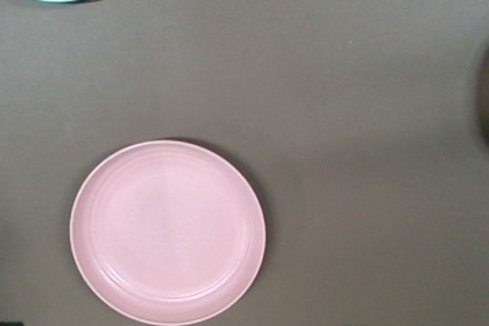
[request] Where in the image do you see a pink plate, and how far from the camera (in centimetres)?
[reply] [166, 232], 55.4 cm
